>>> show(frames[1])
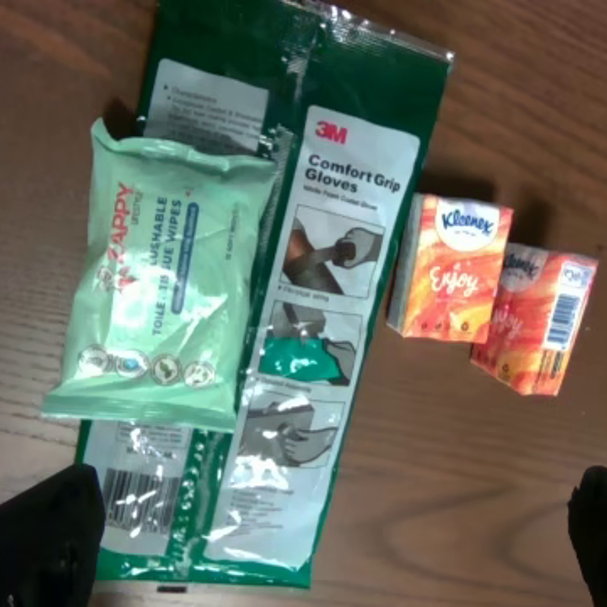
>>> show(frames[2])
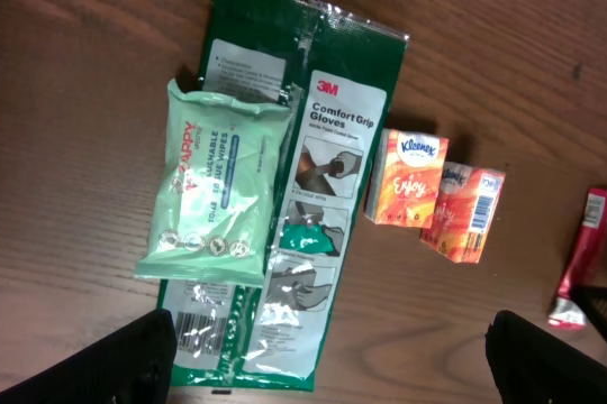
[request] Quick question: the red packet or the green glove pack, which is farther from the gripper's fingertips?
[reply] red packet
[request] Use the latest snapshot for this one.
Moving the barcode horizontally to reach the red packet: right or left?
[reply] right
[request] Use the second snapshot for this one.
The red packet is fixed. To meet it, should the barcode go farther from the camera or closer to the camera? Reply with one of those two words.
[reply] farther
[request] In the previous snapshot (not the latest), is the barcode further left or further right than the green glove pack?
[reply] left
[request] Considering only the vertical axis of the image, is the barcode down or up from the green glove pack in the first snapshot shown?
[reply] down
